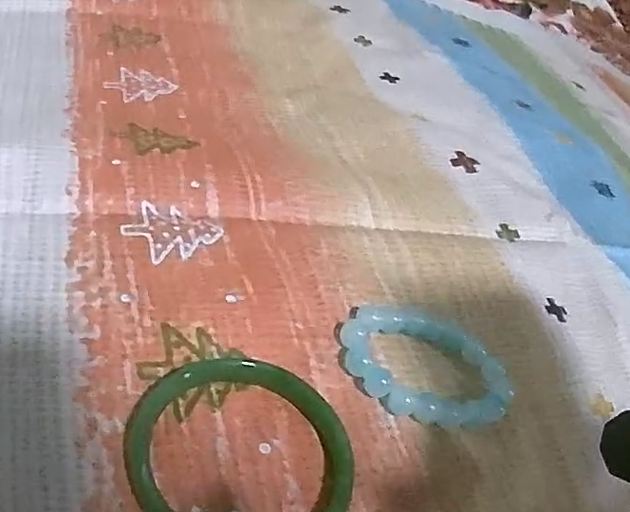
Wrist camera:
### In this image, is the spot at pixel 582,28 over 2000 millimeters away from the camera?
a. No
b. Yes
a

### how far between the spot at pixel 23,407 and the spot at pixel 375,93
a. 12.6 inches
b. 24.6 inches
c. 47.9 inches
a

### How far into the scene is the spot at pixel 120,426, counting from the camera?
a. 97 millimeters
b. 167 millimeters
b

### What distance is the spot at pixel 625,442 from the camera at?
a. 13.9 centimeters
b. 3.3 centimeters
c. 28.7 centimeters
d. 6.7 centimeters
a

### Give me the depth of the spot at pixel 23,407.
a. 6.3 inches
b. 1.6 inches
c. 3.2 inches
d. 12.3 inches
a

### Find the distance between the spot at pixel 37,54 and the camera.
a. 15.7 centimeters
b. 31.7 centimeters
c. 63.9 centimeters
b

